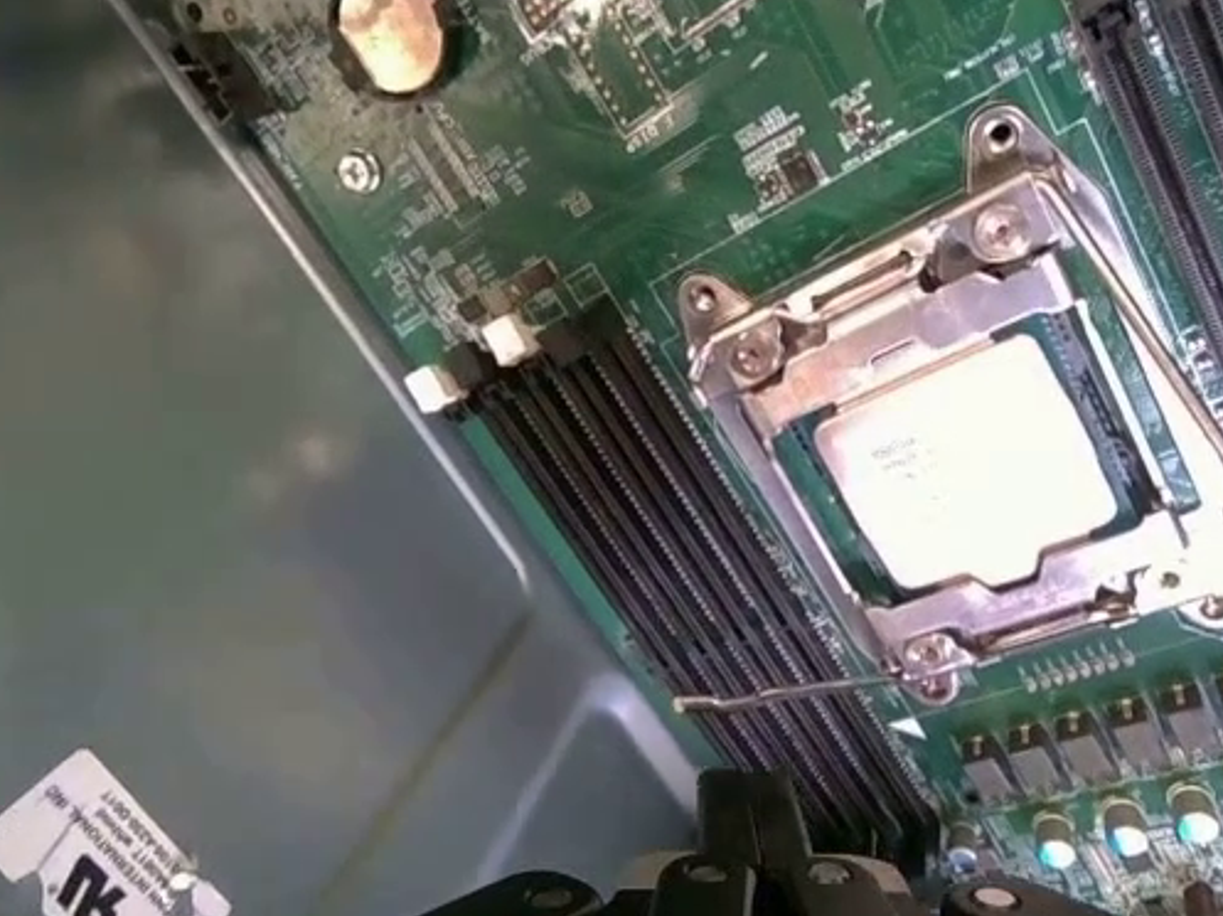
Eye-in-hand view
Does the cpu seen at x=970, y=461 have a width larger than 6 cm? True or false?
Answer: false
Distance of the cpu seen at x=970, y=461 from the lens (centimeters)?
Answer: approximately 17 cm
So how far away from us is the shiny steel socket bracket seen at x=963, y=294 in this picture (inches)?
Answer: approximately 6 in
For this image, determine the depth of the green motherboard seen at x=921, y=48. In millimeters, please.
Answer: approximately 148 mm
